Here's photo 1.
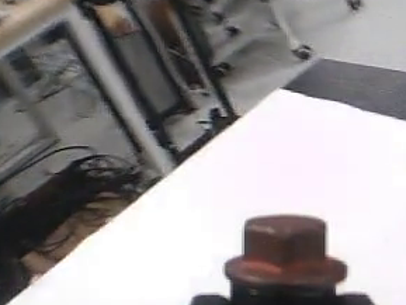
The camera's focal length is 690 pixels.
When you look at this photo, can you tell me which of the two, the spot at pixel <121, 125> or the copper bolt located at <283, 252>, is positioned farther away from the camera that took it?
spot at pixel <121, 125>

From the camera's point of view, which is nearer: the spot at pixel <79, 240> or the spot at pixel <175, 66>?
spot at pixel <79, 240>

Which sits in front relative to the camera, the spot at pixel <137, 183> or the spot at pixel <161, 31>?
spot at pixel <137, 183>

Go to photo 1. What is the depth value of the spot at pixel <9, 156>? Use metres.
3.05

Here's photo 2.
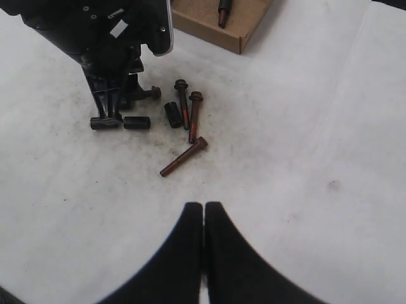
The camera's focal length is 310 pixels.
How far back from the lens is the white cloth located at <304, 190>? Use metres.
0.39

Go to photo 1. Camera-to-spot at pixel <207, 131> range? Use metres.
2.42

